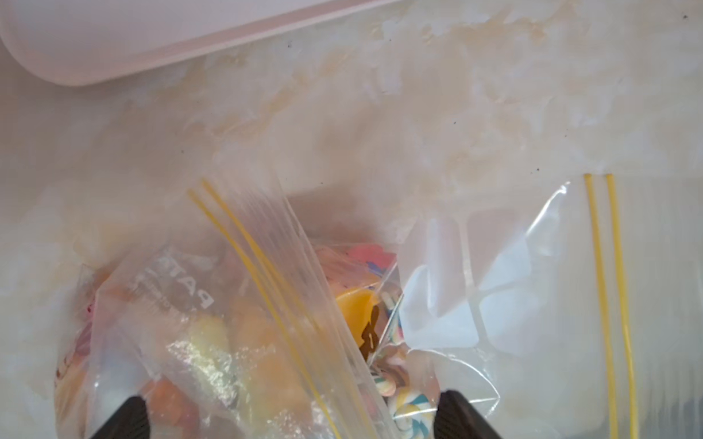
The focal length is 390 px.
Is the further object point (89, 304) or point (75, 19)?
point (89, 304)

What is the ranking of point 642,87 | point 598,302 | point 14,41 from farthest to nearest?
point 598,302 → point 642,87 → point 14,41

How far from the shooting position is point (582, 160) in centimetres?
25.2

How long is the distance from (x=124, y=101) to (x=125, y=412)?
15.9 centimetres

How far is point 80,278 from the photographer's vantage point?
0.195m

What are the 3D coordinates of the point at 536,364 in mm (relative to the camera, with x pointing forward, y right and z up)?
(271, 111, -84)

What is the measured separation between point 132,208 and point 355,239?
127mm

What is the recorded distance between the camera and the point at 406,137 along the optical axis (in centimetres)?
22.4

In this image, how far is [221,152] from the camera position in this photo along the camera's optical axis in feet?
0.659

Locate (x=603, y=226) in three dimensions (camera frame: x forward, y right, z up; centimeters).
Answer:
(26.3, 14.8, -0.3)

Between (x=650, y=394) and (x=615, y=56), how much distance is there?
0.667 ft

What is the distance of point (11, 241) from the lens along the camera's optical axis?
0.598 feet

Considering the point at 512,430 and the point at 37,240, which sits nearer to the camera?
the point at 37,240

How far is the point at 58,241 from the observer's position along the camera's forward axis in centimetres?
18.8

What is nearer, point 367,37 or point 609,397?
point 367,37

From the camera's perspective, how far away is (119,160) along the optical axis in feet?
0.618

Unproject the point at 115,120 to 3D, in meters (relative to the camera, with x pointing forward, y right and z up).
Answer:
(0.184, -0.126, 0.049)

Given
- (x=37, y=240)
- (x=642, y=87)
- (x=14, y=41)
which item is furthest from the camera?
(x=642, y=87)

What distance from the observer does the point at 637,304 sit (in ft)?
0.916

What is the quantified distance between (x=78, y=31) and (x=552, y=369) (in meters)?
0.332

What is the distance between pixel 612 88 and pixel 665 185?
0.221 feet

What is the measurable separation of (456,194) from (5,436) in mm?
295

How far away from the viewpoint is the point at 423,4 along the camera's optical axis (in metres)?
0.212
